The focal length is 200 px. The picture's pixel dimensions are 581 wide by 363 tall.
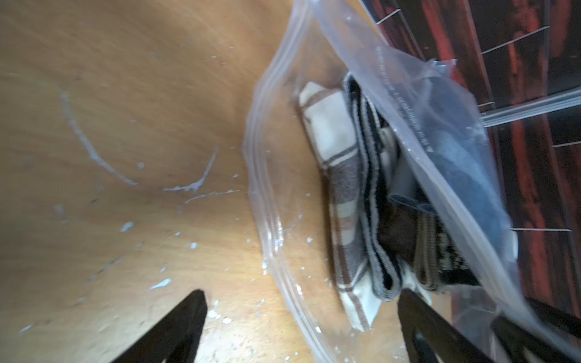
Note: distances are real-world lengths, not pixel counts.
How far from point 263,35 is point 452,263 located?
1.049ft

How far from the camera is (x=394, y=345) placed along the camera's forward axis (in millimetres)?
365

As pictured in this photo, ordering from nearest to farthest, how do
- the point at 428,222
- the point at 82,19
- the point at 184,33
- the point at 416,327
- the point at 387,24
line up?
the point at 416,327 → the point at 82,19 → the point at 184,33 → the point at 428,222 → the point at 387,24

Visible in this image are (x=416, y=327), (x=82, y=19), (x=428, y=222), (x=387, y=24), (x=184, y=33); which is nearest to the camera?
(x=416, y=327)

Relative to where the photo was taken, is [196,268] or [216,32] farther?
[216,32]

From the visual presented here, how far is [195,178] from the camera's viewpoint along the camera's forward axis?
17.2 centimetres

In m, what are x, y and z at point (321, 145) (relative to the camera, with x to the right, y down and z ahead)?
(0.030, -0.041, 0.240)

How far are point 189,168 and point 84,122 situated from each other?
0.067 meters

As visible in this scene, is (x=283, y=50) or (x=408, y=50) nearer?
(x=283, y=50)

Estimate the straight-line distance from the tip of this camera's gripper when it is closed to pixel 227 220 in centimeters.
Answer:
11.3

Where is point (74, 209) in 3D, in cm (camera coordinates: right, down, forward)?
(-13.6, 1.5, 12.4)

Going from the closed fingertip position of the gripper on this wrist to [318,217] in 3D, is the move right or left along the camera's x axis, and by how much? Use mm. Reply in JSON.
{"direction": "right", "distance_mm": 30}

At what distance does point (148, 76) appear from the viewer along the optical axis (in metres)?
0.157

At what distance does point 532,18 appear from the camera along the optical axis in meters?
0.424

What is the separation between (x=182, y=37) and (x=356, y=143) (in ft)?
0.659

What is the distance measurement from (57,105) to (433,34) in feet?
2.197

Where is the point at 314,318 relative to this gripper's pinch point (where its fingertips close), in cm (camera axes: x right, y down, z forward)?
(2.2, 10.2, 14.9)

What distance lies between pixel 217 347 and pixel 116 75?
8.37 inches

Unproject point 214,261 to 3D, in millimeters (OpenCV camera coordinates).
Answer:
(-71, 64, 176)

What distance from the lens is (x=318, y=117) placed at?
237 millimetres

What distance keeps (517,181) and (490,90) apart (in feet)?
0.893

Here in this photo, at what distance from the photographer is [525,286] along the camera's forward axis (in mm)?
558

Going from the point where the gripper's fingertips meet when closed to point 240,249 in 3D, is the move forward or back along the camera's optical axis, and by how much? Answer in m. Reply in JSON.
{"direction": "forward", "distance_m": 0.098}

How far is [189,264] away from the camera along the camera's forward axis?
0.163m

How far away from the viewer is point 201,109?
0.182 meters

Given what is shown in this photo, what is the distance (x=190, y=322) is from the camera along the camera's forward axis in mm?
87
